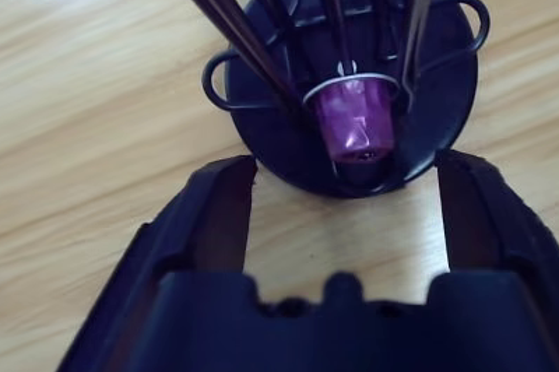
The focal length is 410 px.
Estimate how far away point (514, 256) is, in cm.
7.4
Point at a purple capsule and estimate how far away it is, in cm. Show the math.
Pixel: (354, 123)
Endpoints: (350, 76), (350, 164)
Apparent span = 164 - 76 = 88 px
Physical span ≈ 3.1 cm
Distance = focal length * physical span / apparent span = 410 * 3.1 / 88 = 14.4 cm
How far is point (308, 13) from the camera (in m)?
0.182
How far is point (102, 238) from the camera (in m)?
0.194
